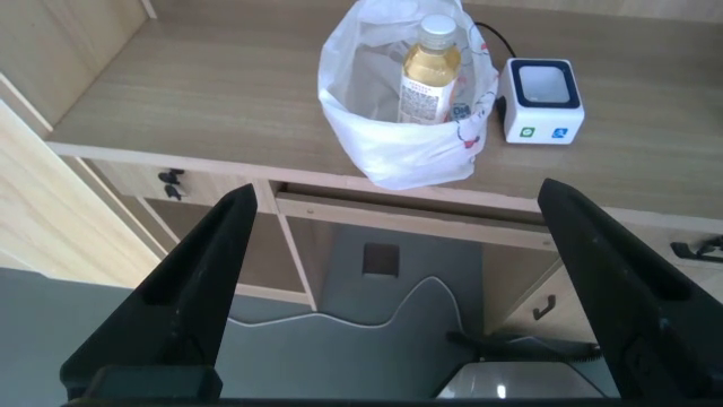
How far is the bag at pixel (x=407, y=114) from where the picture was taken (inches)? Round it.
The bag at pixel (x=407, y=114) has a depth from the camera of 18 inches.
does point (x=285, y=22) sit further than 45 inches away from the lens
no
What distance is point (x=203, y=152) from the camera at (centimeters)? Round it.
In this image, the depth of point (x=203, y=152) is roughly 51 centimeters.
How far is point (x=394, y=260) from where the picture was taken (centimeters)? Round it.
Point (x=394, y=260) sits 119 centimeters from the camera.
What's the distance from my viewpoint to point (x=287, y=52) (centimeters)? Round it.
The estimated depth of point (x=287, y=52) from the camera is 65 centimeters.
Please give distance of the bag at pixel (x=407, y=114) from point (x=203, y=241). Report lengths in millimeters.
The distance of the bag at pixel (x=407, y=114) from point (x=203, y=241) is about 398 millimeters.
